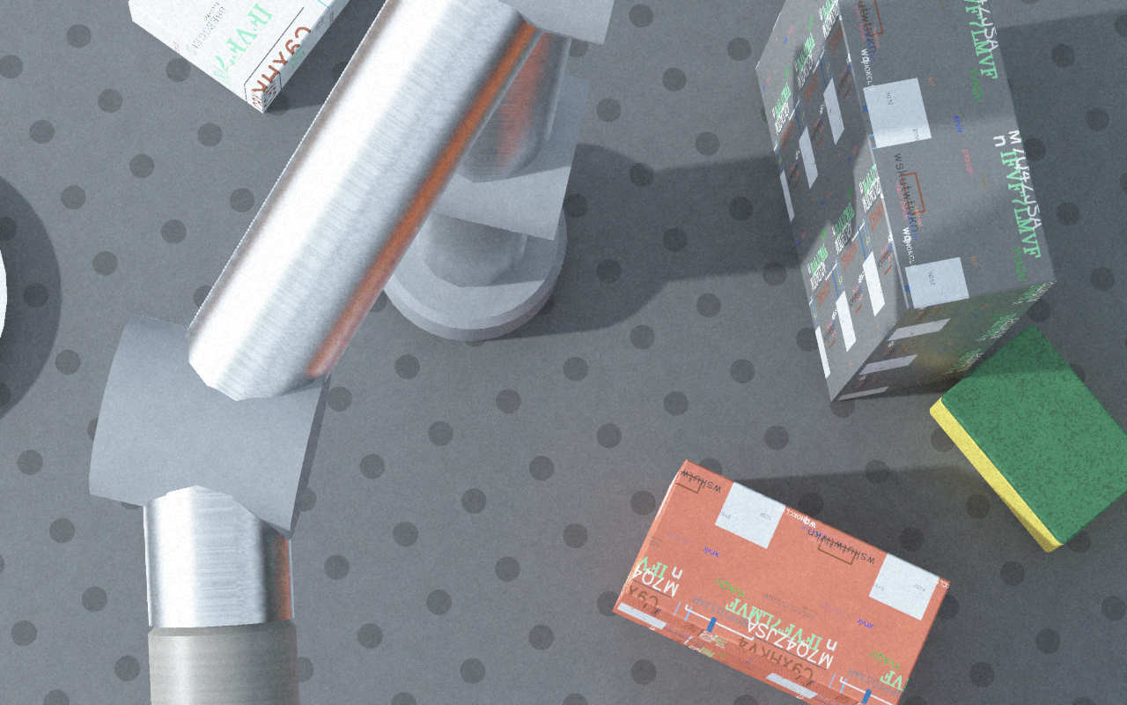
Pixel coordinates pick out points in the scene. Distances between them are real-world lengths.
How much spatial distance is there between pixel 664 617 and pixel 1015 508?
182 millimetres

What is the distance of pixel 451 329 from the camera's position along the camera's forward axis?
1.41 metres

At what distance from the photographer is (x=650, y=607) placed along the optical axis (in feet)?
4.43

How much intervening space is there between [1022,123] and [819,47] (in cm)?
19.7

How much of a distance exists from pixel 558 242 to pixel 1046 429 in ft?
0.78

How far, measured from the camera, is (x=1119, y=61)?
1482 millimetres

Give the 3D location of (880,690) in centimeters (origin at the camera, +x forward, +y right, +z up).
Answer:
(134.0, 13.8, -14.7)

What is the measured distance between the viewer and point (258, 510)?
3.565 feet

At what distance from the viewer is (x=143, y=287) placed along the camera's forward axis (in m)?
1.43

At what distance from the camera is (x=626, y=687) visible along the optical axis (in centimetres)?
140.8

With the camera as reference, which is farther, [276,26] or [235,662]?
[276,26]

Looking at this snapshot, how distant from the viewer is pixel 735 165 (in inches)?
57.46

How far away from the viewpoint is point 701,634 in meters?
1.36

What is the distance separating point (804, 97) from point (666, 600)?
0.755 ft

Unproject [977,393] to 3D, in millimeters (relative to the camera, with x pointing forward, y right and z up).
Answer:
(1409, 189, -19)

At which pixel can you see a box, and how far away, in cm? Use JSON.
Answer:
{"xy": [779, 594], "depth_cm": 134.6}

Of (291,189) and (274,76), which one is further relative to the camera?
(274,76)
